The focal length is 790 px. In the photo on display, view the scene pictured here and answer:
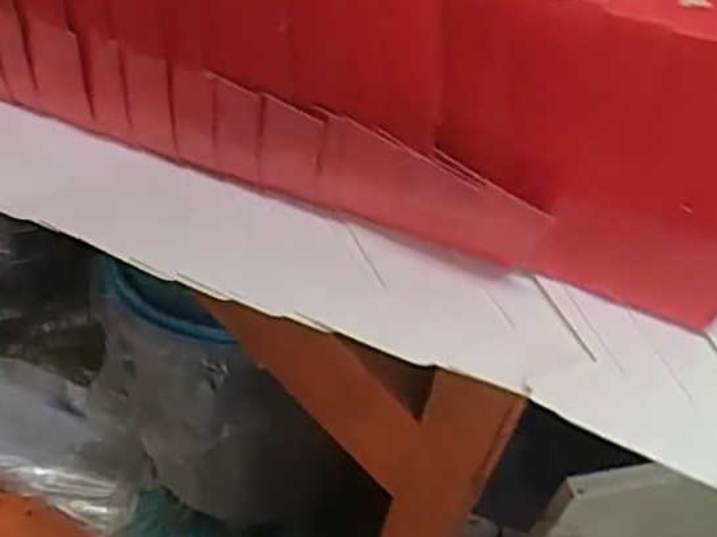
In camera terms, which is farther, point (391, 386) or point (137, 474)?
point (137, 474)

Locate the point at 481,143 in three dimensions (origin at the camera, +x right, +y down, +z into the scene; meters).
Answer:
(0.041, -0.043, 0.269)

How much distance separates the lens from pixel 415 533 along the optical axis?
53.3cm

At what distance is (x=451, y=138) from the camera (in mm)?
273

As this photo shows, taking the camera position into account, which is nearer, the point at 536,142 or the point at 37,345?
the point at 536,142

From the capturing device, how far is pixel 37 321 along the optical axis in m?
0.854

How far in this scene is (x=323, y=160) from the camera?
30.0 centimetres

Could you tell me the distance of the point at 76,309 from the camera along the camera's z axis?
0.854 meters

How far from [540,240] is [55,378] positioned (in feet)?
2.403

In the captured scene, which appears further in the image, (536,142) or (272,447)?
(272,447)

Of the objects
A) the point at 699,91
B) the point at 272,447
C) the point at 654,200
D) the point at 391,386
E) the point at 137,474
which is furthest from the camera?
the point at 137,474

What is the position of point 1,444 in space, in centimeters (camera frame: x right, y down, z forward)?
(-38.9, 19.0, 85.6)

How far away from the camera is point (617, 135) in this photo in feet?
0.815

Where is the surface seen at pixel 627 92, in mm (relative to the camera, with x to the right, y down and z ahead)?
(80, -54, 241)

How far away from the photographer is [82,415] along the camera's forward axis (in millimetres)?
880

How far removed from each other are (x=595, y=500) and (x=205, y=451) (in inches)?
14.87

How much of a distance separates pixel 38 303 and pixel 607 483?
60.1cm

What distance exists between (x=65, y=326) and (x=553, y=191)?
28.31 inches

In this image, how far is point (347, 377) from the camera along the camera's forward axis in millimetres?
413

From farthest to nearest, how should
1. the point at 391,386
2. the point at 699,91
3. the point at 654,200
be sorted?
the point at 391,386
the point at 654,200
the point at 699,91

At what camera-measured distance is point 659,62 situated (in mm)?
233

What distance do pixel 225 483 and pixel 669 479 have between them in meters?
0.411

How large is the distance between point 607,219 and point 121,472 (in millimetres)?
679
